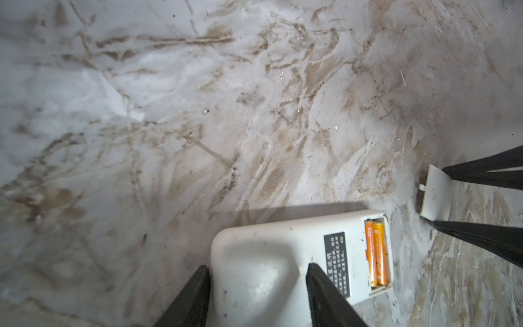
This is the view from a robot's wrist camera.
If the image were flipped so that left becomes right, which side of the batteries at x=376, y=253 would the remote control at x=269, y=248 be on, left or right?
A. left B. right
B
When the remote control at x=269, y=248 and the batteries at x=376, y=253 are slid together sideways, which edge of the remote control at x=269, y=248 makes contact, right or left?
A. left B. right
B
